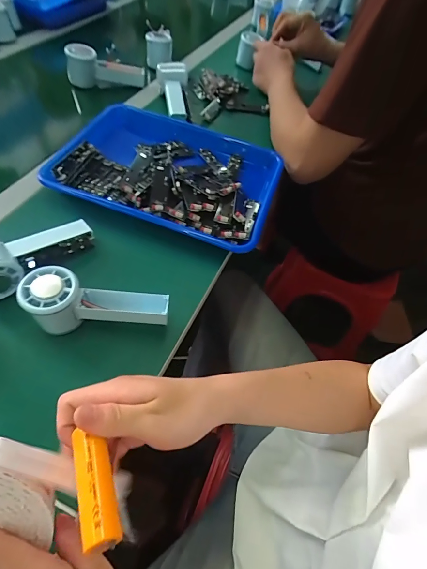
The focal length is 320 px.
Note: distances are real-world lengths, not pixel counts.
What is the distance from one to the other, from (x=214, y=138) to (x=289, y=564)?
61.1cm

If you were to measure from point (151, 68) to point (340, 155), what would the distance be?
1.721ft

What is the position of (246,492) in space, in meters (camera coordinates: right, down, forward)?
(0.043, 0.267, 0.407)

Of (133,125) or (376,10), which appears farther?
(133,125)

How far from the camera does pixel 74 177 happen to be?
0.475 m

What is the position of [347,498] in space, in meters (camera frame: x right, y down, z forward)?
(0.145, 0.233, 0.345)

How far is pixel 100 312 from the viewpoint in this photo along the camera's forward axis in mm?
345

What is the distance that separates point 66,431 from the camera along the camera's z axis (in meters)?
0.227

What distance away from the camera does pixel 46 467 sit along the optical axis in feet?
0.656

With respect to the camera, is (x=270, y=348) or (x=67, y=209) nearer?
(x=67, y=209)

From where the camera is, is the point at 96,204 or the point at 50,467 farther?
the point at 96,204

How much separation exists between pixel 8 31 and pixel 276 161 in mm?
688

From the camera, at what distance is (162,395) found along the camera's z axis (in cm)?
23.8

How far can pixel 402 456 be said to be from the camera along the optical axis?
301mm

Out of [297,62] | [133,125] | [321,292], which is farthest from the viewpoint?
[321,292]

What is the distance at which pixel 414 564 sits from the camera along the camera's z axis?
231mm

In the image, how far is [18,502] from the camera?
0.635ft

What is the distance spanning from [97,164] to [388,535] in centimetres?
57.0

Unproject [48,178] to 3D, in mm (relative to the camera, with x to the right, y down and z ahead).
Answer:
(-237, -152, 454)

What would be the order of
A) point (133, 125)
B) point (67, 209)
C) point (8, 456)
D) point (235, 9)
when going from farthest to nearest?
point (235, 9) → point (133, 125) → point (67, 209) → point (8, 456)

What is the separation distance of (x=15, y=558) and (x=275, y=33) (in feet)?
3.027

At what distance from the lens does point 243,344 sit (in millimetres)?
642

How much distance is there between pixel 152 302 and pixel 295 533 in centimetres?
31.0
